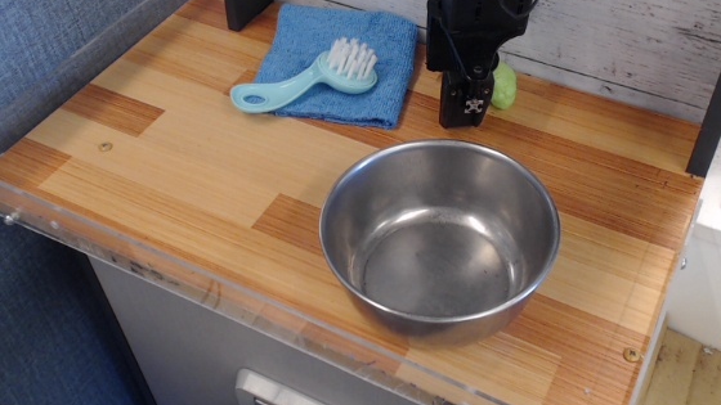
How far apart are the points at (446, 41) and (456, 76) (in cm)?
6.9
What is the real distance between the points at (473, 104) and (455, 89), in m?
0.01
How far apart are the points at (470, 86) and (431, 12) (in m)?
0.07
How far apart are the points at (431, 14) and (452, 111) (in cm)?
6.8
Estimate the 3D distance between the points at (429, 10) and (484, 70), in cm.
8.3
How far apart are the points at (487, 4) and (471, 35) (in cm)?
2.3
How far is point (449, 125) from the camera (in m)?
0.49
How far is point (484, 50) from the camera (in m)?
0.45
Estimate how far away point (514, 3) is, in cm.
44.6
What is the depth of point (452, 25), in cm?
45.4
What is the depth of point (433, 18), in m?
0.50
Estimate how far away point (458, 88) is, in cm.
45.8
